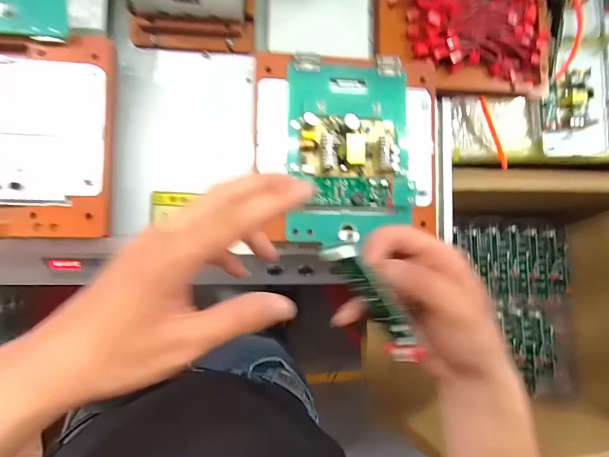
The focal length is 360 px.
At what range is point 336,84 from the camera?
15.01 inches

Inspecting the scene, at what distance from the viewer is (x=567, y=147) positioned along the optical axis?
2.084 ft

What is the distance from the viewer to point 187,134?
0.462 m

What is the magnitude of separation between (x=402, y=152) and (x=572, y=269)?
2.055ft

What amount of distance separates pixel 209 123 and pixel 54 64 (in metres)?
0.167

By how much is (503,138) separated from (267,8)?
49.2cm

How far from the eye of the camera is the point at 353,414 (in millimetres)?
1316

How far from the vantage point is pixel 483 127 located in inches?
24.62

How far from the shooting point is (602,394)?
0.735m

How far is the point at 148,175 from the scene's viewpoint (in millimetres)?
458

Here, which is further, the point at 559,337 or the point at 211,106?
the point at 559,337

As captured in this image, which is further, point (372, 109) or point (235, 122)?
point (235, 122)

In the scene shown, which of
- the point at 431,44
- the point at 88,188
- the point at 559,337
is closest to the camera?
the point at 88,188

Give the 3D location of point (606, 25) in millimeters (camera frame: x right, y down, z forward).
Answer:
(546, -367, 653)

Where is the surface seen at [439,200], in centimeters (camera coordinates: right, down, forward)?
(17.3, -3.6, 46.4)

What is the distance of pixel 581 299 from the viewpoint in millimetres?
751

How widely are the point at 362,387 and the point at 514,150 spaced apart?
996 millimetres

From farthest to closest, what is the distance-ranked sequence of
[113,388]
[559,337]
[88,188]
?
[559,337], [88,188], [113,388]

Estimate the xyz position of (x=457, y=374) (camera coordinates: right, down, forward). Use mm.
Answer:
(115, 110, 273)

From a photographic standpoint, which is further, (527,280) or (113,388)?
(527,280)

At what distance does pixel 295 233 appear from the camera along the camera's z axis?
0.372m

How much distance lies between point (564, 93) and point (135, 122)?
26.91 inches

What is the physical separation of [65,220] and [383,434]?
1259 millimetres
